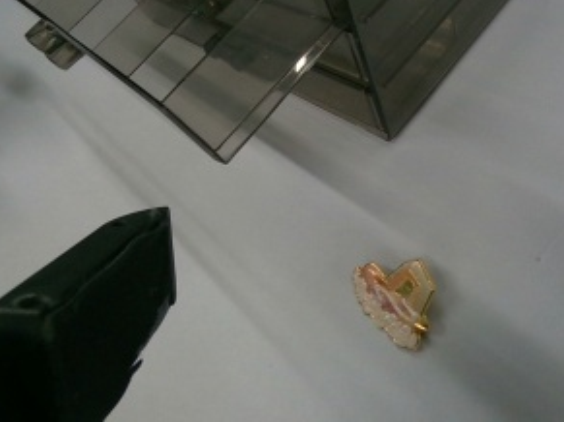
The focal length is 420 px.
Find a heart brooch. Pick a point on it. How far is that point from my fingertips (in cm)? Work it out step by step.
Where the fingertips would meet: pixel (364, 214), depth ≈ 11.2 cm
Heart brooch: pixel (394, 301), depth ≈ 16.2 cm
Forward = object depth − fingertip depth = 16.2 − 11.2 = 5.0 cm
Right of the fingertips ≈ 1.6 cm
Down from the fingertips ≈ 3.6 cm
Distance = √(forward² + right² + down²) = √(5.0² + 1.6² + 3.6²) = 6.4 cm
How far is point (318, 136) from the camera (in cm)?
22.2
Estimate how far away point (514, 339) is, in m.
0.148
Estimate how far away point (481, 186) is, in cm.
18.0
